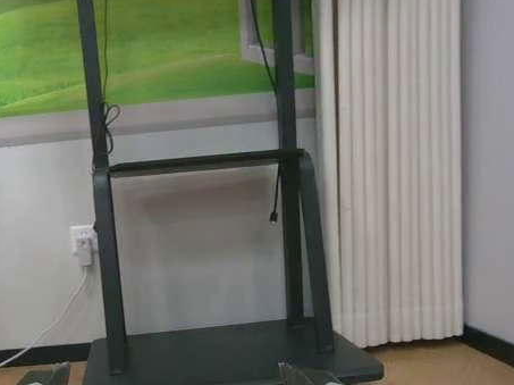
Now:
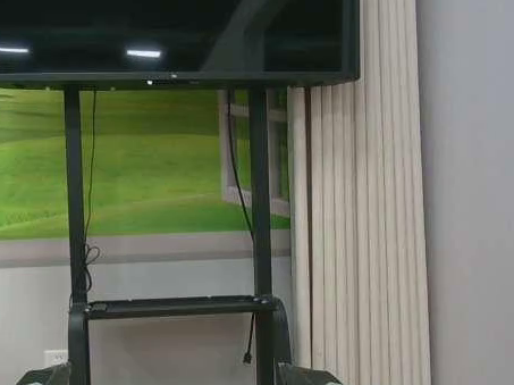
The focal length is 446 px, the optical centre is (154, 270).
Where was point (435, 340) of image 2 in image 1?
[467, 190]
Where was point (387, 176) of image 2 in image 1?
[421, 12]
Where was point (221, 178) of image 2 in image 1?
[241, 36]
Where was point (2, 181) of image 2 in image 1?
[14, 52]
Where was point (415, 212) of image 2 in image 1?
[451, 51]
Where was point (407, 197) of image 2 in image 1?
[443, 34]
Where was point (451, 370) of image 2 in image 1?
[483, 217]
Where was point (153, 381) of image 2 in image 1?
[179, 252]
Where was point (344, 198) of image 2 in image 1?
[373, 40]
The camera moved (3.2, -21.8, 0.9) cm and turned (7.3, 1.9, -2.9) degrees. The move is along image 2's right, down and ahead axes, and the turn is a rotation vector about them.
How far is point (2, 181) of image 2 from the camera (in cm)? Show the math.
In image 1: (14, 52)
Lens distortion: small
Without the rotation = (14, 52) rotated by (-7.3, -1.9, 2.9) degrees = (15, 110)
Disparity in y = 110 - 181 = -71 px
Pixels from centre = 110 - 270 = -160 px
Depth = (focal length × move down - pixels from centre × move ahead) / disparity = (446 × (-21.8) - (-160) × 0.9) / (-71) = (-9722.8 - (-144)) / (-71) = -9578.8 / (-71) = 134.9 cm
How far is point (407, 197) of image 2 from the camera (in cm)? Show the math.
In image 1: (443, 34)
Lens distortion: small
Without the rotation = (443, 34) rotated by (-7.3, -1.9, 2.9) degrees = (417, 119)
Disparity in y = 119 - 197 = -78 px
Pixels from centre = 119 - 270 = -151 px
Depth = (focal length × move down - pixels from centre × move ahead) / disparity = (446 × (-21.8) - (-151) × 0.9) / (-78) = (-9722.8 - (-135.9)) / (-78) = -9586.9 / (-78) = 122.9 cm
